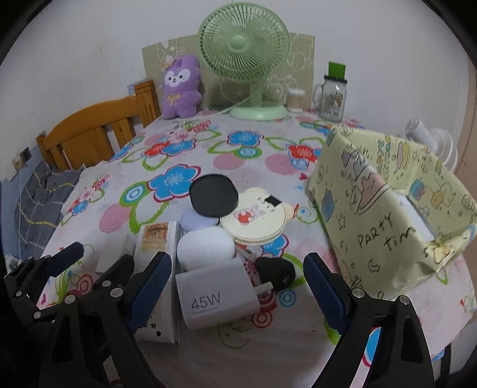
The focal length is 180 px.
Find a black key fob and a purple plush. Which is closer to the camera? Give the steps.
Black key fob: pixel (276, 273), depth ≈ 15.2 cm
Purple plush: pixel (180, 89), depth ≈ 45.6 cm
Comparison: 15.2 < 45.6
Closer: black key fob
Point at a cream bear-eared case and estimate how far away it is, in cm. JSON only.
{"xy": [253, 218], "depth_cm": 19.5}
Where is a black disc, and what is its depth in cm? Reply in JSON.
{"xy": [213, 195], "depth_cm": 21.4}
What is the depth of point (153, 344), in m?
0.109
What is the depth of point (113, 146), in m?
0.688
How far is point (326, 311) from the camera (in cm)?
7.3
